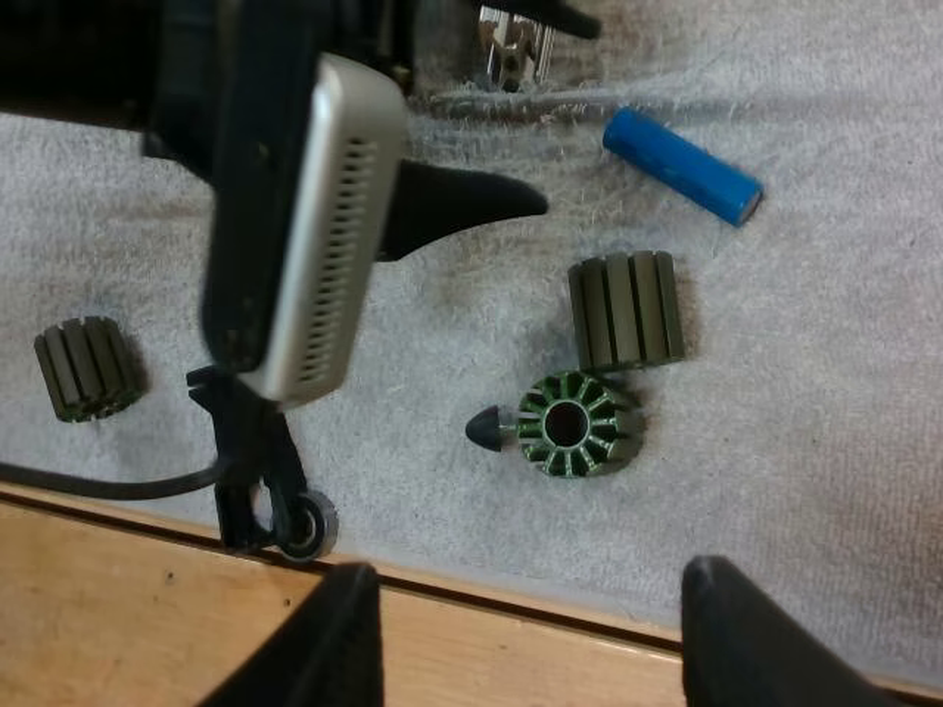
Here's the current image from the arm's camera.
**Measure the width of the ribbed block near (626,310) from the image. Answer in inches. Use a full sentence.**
Width-wise, the ribbed block near (626,310) comes in at 1.5 in.

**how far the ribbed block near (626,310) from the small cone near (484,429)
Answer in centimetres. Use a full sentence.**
The distance separating the ribbed block near (626,310) and the small cone near (484,429) is roughly 8.3 cm.

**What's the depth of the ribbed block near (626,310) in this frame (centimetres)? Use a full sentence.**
Looking through the camera, the ribbed block near (626,310) is about 32.5 cm away.

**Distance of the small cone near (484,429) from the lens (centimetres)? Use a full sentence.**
In camera coordinates, the small cone near (484,429) has a depth of 37.1 cm.

